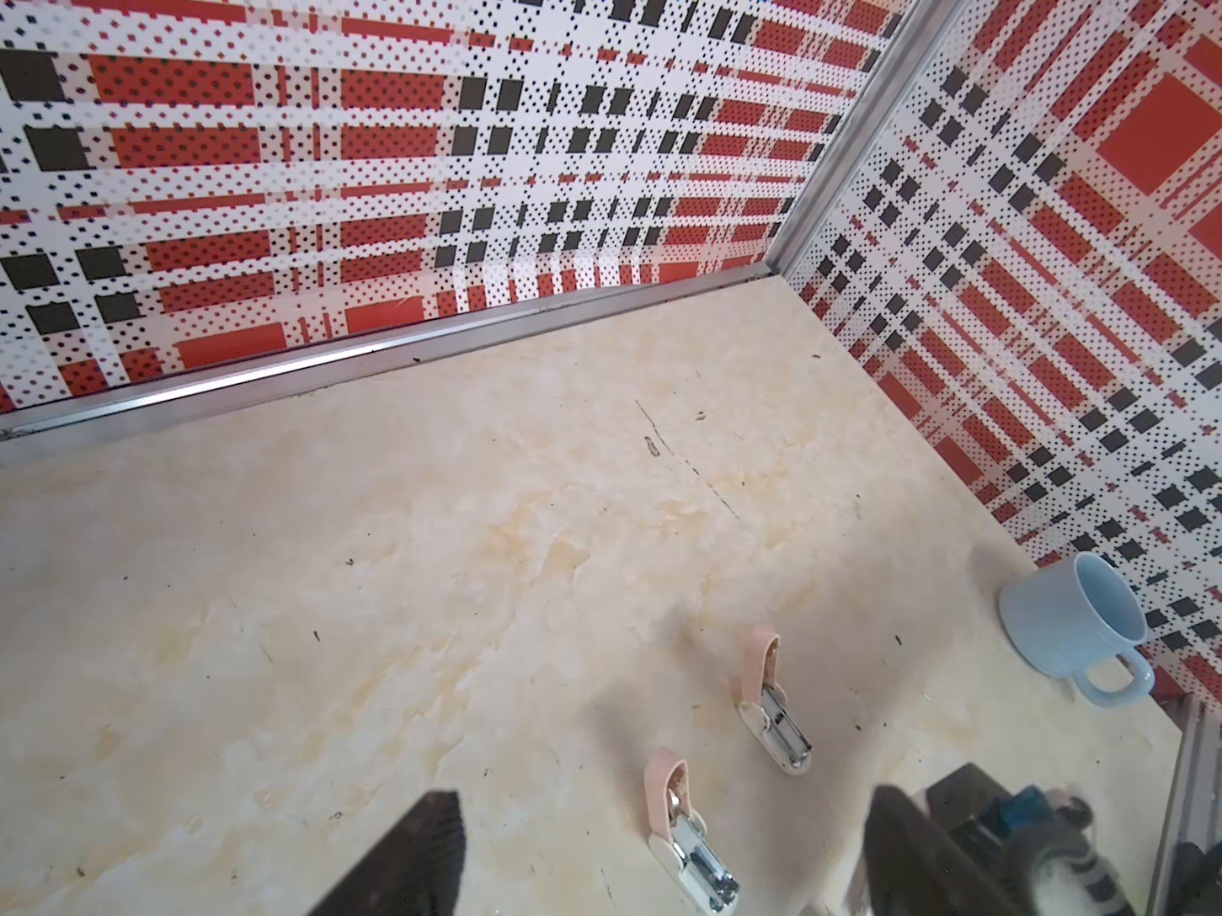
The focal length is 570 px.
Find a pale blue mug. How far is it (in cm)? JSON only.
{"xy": [1067, 621], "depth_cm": 55.0}
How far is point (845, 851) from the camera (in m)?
0.408
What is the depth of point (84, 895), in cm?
25.4
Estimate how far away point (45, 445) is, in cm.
34.1
